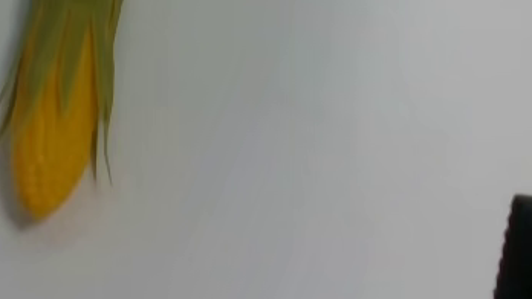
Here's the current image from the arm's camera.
Prompt: Along the gripper's pointing direction, how far is the fingertip plane from the corn at x=64, y=57?
Response: 0.296 meters forward.

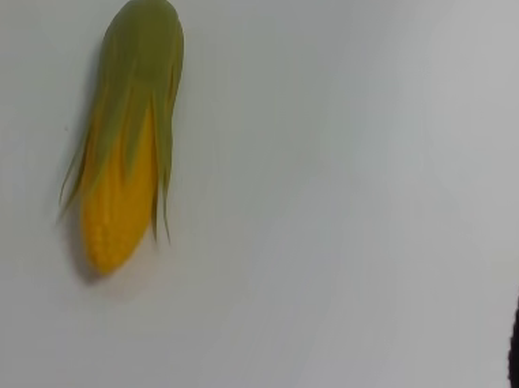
Prompt: Along the gripper's pointing direction, how far is the fingertip plane from the cob at x=131, y=130?
Response: 0.296 meters forward.

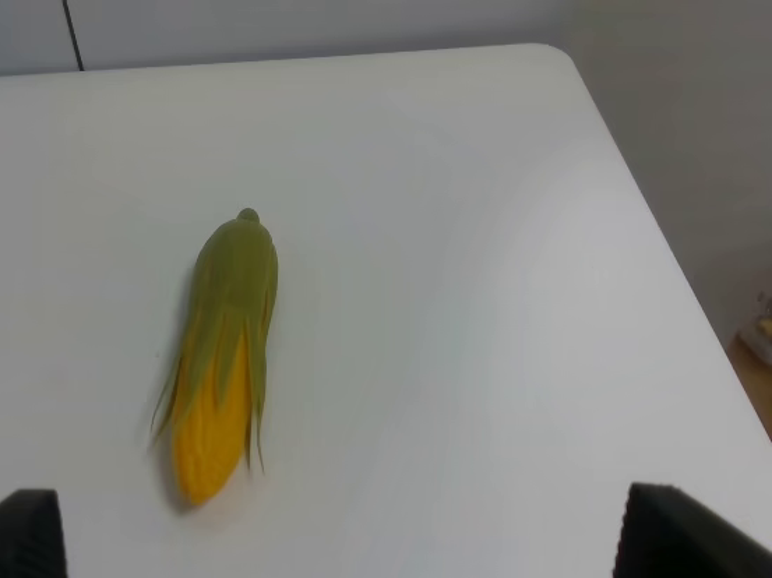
Prompt: Along the gripper's pointing direction, how far is the fingertip plane from the corn cob at x=221, y=356?
Response: 0.296 meters forward.

